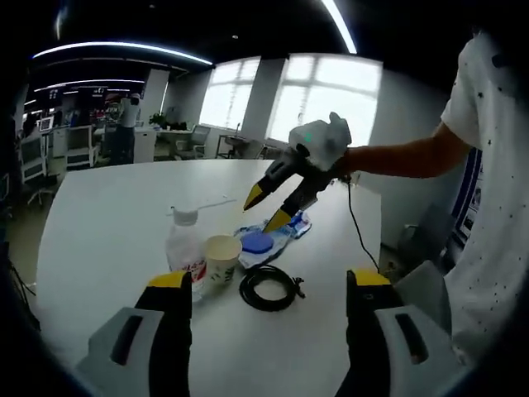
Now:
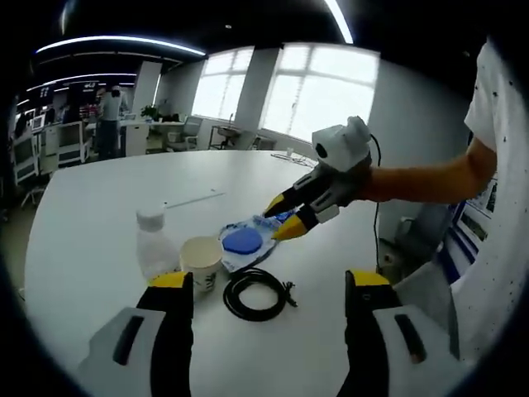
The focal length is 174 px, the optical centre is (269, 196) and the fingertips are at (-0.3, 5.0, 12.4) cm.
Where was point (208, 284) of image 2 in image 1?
[227, 277]
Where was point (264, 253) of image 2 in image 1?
[275, 252]
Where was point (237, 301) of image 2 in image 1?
[252, 292]
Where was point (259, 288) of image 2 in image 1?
[272, 282]
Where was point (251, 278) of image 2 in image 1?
[264, 274]
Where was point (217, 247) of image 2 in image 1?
[237, 244]
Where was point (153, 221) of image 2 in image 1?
[189, 216]
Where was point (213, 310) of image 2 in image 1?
[230, 301]
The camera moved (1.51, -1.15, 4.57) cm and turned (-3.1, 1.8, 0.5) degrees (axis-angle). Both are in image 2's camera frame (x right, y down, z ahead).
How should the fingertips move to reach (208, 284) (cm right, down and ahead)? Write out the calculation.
Same point in image 1: (227, 277)
Lens distortion: too large to triangulate
Estimated depth ≈ 24.8 cm
Right of the camera ≈ -9.9 cm
Down from the camera ≈ 14.4 cm
Offset = (right, down, depth) - fingertips = (-9.9, 14.4, 24.8) - (-0.3, 5.0, 12.4) = (-9.6, 9.4, 12.4) cm
Between the fingers? no
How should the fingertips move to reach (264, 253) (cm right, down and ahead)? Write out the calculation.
Same point in image 1: (275, 252)
Lens distortion: small
Corrected for the turn = (275, 252) rotated by (3.1, -1.8, -0.5) degrees = (270, 242)
Disparity in y = 242 - 253 = -11 px
Pixels from centre = 242 - 196 = 46 px
Depth = (focal length * move down - pixels from centre * move ahead) / disparity = (174 * (-1.15) - 46 * 4.57) / (-11) = (-200.1 - 210.22) / (-11) = -410.32 / (-11) = 37.3 cm
Right of the camera ≈ -1.1 cm
Down from the camera ≈ 12.7 cm
Offset = (right, down, depth) - fingertips = (-1.1, 12.7, 37.3) - (-0.3, 5.0, 12.4) = (-0.8, 7.7, 24.9) cm
Between the fingers? no
